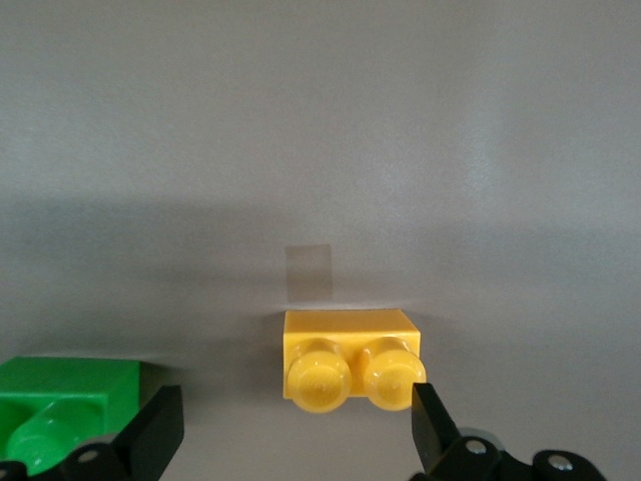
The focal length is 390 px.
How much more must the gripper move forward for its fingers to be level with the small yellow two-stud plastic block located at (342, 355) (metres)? approximately 0.006m
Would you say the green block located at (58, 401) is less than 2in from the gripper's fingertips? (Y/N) N
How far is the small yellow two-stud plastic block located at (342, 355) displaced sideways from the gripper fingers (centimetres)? right by 1.8cm
